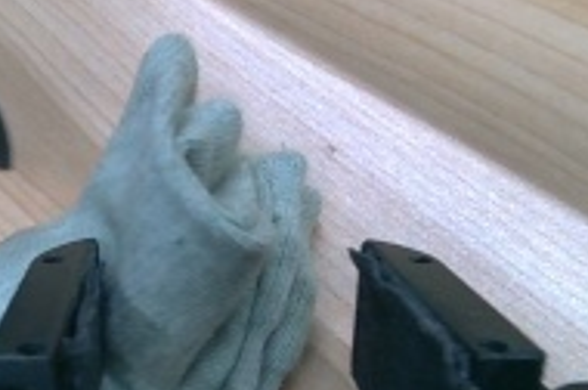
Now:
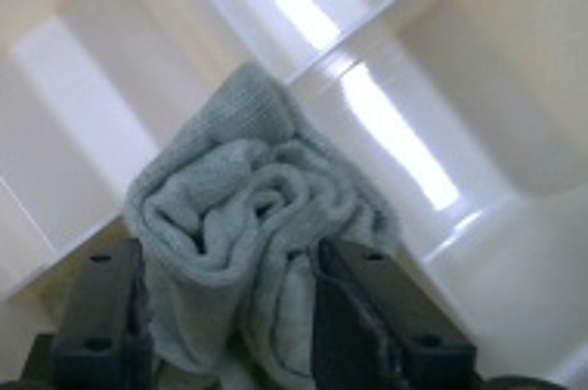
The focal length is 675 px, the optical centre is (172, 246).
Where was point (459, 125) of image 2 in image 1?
out of view
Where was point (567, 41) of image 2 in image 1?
out of view
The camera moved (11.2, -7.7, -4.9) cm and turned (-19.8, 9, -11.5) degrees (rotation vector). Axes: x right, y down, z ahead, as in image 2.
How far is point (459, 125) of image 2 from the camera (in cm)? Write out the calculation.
In image 1: out of view, so can't triangulate
Estimated depth ≈ 16.8 cm
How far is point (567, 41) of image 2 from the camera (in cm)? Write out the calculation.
In image 1: out of view, so can't triangulate
Estimated depth ≈ 14.6 cm
